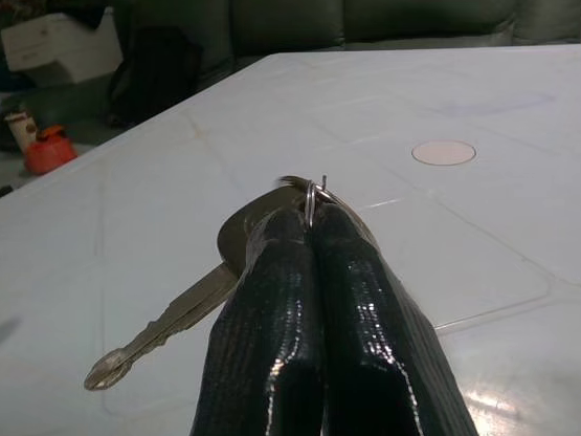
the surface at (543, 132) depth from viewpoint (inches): 13.7
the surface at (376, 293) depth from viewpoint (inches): 2.5
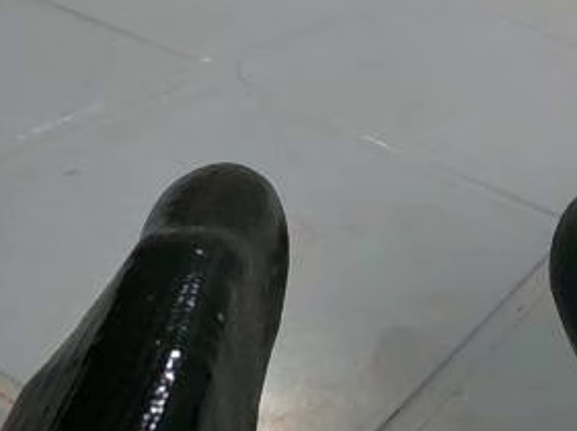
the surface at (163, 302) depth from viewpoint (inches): 2.8
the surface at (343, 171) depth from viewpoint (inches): 8.1
